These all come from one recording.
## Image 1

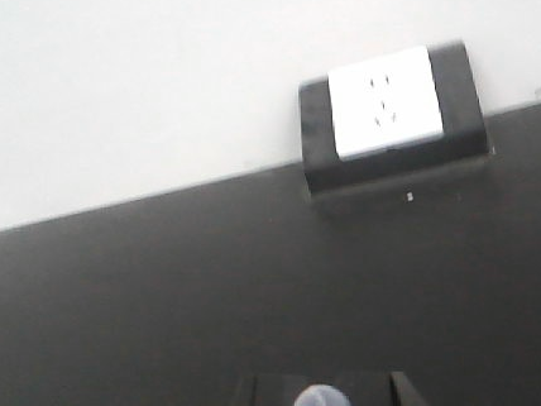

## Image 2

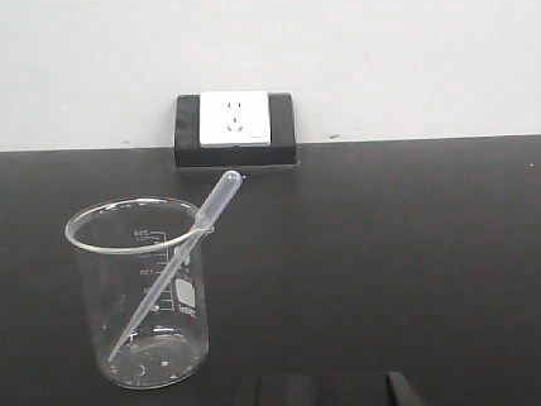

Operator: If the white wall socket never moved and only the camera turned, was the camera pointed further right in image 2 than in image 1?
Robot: yes
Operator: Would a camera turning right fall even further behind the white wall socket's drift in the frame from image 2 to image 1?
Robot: no
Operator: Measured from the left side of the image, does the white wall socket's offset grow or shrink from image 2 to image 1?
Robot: grow
